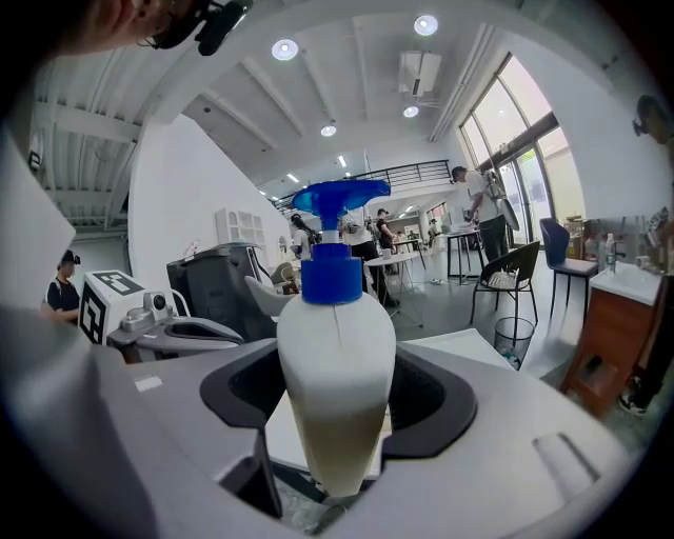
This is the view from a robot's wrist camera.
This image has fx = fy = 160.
Input: What's the camera depth reading for the spot at (432,196) in metres? Roughly is fine. Return JSON.
Output: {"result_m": 5.5}
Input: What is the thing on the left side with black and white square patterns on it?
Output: A cube with printed markers
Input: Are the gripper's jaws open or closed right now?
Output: The jaws are partly open, with a white pump bottle between them.
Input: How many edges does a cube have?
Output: A cube has 12 edges.
Input: What distance is the spot at (454,277) from the camera at in metres? Roughly is fine. Return JSON.
Output: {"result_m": 2.3}
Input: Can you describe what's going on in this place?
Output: This is a bright, high-ceilinged indoor space with white walls, large windows and an upper level with a railing. Several people are standing around tables in the background, some wearing gear on their heads or backs. In the foreground, a white bottle with a blue pump top sits between the jaws of a gripper.
Input: Roughly how far is the bottle at (337,359) from the spot at (237,260) in the actual scene in metres? Roughly is fine. Return JSON.
Output: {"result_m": 1.3}
Input: Give the depth of the spot at (250,221) relative to the camera. Answer in metres. Roughly is fine. Return JSON.
Output: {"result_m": 2.9}
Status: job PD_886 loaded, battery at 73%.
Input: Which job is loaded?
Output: PD_886
